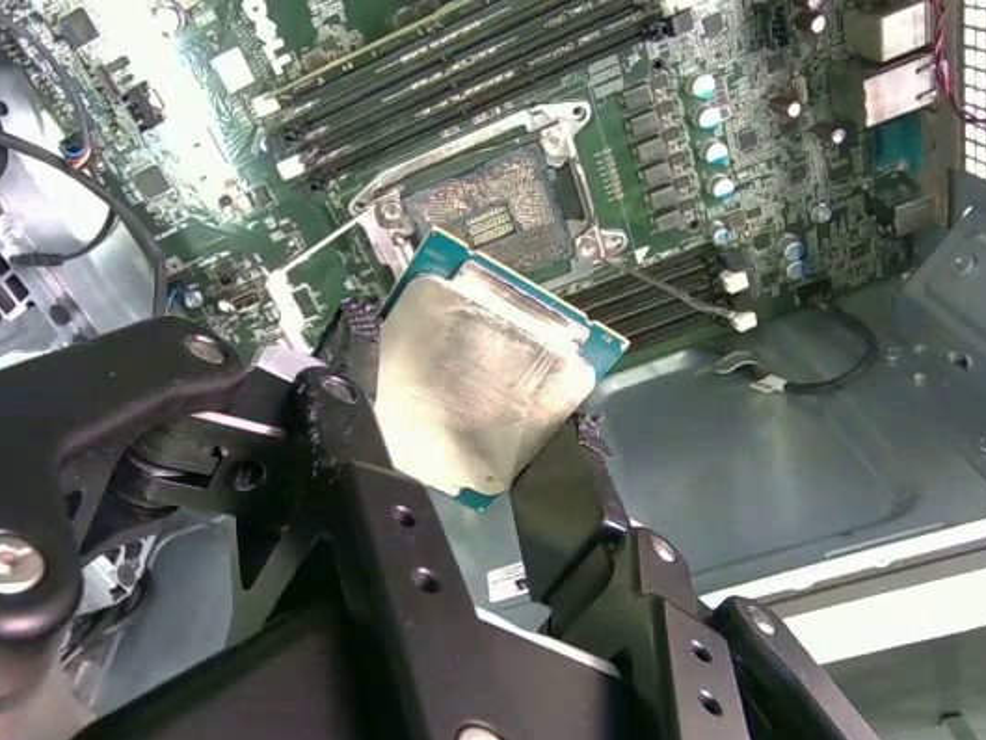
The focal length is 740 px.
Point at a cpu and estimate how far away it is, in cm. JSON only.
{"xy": [497, 372], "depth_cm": 14.3}
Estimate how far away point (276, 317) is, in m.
0.34
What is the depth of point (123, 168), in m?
0.30
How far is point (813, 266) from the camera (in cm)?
31.8
